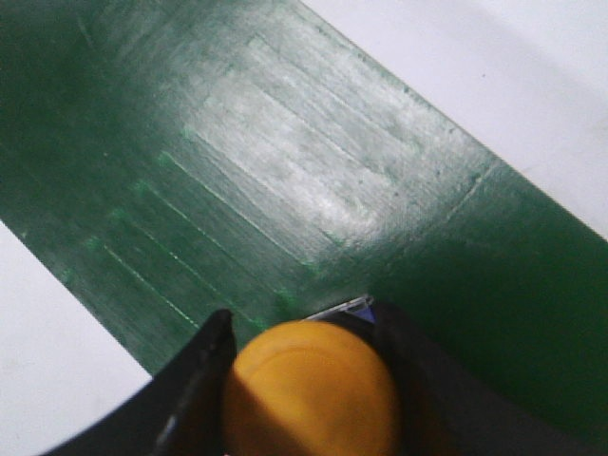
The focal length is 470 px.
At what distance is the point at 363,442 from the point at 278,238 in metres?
0.098

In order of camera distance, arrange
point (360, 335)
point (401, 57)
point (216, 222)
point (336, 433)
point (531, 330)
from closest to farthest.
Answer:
point (336, 433) → point (360, 335) → point (531, 330) → point (216, 222) → point (401, 57)

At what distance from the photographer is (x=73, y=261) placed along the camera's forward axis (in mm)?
190

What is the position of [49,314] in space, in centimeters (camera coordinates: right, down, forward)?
(-14.3, 5.6, 26.8)

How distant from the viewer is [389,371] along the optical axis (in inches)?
3.81

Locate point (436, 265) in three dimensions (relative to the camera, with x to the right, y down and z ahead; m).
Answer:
(0.048, 0.017, 0.166)

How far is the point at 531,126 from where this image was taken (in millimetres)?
232

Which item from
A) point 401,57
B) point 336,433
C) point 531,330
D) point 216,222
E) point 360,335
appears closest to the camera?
point 336,433

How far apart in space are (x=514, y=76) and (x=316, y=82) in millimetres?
117

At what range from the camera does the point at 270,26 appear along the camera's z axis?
0.599 feet

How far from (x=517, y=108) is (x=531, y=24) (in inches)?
1.70

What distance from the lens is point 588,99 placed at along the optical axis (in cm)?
22.9

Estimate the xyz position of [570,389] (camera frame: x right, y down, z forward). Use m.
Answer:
(0.090, 0.058, 0.157)

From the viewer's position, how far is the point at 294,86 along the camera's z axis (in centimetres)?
17.9

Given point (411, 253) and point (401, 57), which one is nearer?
point (411, 253)

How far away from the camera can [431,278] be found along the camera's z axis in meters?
0.166

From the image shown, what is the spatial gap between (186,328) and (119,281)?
0.109ft

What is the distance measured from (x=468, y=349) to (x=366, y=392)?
8.6cm

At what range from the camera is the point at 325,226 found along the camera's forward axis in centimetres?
17.4

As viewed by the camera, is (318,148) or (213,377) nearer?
(213,377)

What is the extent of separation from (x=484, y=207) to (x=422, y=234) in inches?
0.90

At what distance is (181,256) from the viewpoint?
183 mm
